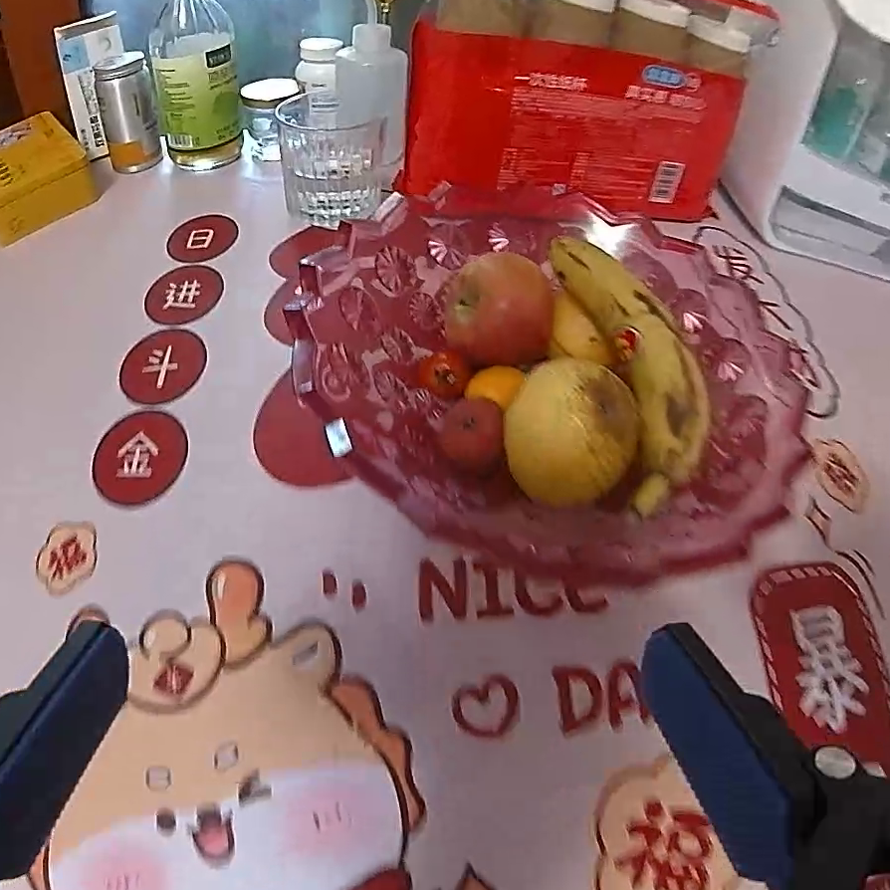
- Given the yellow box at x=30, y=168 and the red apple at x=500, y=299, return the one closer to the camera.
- the red apple
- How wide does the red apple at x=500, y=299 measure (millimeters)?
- 59 millimeters
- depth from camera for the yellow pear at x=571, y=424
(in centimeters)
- 25.4 centimeters
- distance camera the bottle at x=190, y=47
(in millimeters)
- 407 millimeters
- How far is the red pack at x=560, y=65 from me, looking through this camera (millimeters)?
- 348 millimeters
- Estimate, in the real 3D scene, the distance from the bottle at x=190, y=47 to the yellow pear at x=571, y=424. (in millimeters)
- 429 millimeters
